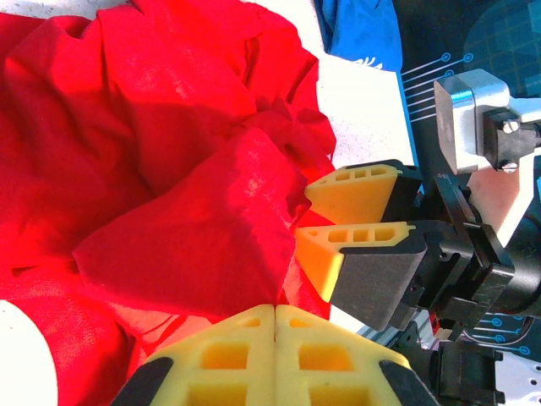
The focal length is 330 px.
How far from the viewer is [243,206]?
0.15 metres

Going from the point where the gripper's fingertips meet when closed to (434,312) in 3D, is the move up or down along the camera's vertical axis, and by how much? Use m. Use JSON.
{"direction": "down", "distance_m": 0.022}

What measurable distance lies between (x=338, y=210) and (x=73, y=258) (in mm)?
167

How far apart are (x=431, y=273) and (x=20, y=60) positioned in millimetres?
257

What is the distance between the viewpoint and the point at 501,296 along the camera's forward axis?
17.6cm

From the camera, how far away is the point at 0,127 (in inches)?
6.90

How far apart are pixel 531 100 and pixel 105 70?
23.2 centimetres

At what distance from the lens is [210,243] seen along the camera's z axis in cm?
14.6

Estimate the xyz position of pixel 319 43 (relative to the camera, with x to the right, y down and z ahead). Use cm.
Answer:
(7.4, -24.1, 49.6)

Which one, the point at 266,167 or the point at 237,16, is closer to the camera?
the point at 266,167

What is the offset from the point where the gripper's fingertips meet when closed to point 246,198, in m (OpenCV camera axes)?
(-0.013, -0.036, 0.067)

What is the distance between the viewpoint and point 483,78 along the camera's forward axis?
152mm

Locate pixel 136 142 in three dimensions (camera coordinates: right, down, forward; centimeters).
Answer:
(-9.1, -4.1, 22.3)

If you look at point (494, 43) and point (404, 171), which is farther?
point (494, 43)

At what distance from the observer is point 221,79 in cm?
27.5

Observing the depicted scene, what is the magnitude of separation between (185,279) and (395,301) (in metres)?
0.10

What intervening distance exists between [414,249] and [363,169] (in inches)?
3.46

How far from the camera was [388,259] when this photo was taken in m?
0.15

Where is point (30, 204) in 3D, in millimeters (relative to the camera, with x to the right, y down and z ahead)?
(-127, 1, 173)

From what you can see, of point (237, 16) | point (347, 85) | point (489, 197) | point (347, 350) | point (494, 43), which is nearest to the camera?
point (347, 350)

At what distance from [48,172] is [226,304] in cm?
13.8

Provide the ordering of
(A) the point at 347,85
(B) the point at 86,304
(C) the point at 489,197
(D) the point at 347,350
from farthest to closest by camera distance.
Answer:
1. (A) the point at 347,85
2. (B) the point at 86,304
3. (C) the point at 489,197
4. (D) the point at 347,350

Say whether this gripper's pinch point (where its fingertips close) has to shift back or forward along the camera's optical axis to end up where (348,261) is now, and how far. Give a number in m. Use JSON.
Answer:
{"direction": "forward", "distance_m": 0.064}

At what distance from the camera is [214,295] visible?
134 mm

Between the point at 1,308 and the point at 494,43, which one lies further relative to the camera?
the point at 494,43

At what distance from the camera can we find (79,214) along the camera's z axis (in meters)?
0.20

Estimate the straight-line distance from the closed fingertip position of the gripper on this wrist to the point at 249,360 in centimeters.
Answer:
2.9
